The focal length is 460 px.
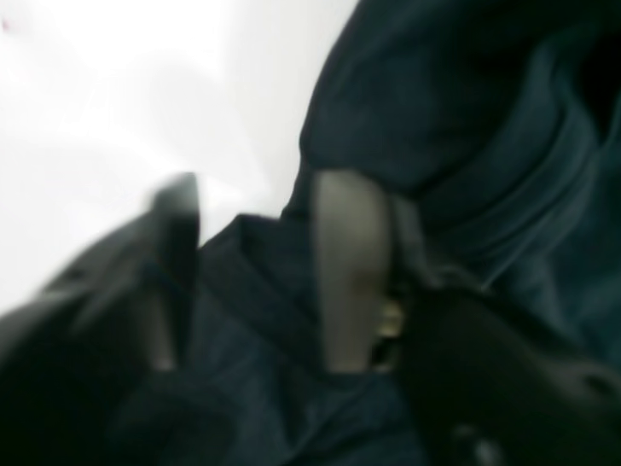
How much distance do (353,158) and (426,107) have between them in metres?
0.027

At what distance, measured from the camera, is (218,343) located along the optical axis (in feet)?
0.488

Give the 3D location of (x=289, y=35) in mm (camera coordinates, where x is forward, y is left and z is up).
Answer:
(158, 7, 68)

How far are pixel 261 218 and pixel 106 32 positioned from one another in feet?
0.284

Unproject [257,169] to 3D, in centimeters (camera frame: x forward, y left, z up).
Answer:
(16.2, 1.9, 2.2)

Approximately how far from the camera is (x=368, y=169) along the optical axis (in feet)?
0.475

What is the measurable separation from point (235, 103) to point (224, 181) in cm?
2.7

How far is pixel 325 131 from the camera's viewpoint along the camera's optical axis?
0.483 feet

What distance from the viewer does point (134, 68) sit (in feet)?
0.522

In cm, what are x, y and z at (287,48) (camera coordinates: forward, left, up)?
(15.8, 0.8, 6.3)

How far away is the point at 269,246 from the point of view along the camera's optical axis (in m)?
0.148

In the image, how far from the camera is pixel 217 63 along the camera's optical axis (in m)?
0.159

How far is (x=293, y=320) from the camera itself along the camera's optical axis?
147 mm

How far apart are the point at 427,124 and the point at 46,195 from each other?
0.136 meters

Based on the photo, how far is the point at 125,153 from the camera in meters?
0.162

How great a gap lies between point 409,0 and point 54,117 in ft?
0.418

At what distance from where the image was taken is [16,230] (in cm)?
16.6

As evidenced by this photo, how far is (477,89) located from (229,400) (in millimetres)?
124
